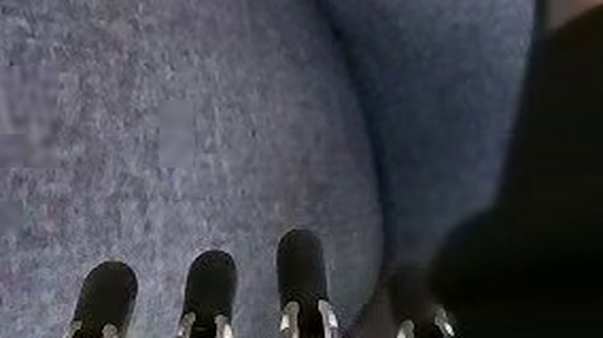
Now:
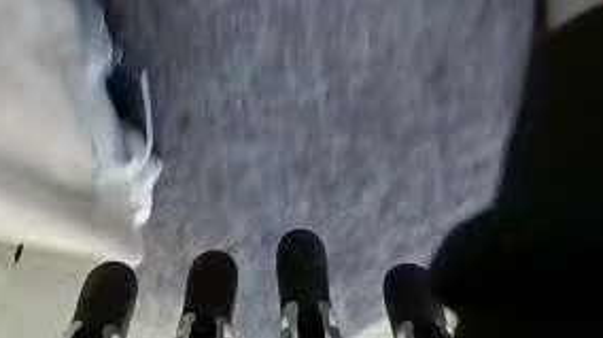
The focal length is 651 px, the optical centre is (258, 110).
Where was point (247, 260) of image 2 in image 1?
out of view
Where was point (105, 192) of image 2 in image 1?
out of view
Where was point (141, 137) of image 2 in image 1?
out of view
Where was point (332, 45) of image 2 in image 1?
out of view
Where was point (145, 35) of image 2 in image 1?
out of view
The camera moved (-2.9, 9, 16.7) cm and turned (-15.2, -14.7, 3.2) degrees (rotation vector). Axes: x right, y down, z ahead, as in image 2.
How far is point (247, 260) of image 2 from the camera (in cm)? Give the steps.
In image 1: out of view, so can't triangulate
Estimated depth ≈ 26.9 cm
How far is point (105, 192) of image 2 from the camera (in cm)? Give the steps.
In image 1: out of view, so can't triangulate
Estimated depth ≈ 27.7 cm
